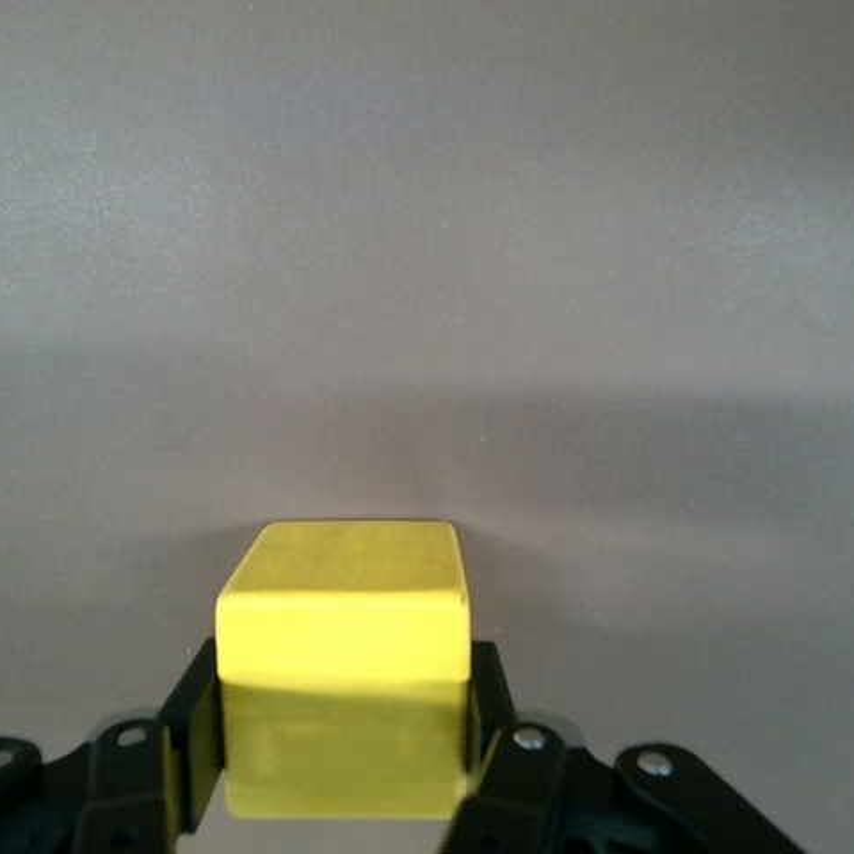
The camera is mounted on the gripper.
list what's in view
yellow block, black gripper fingers, grey surface
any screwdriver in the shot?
No
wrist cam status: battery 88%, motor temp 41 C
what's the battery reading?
88%
What width must the gripper clear to close on the small yellow block seen at (342, 685)? No need to be exact. Say it as you would aloud.
five centimetres
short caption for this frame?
Gripper holding a yellow block
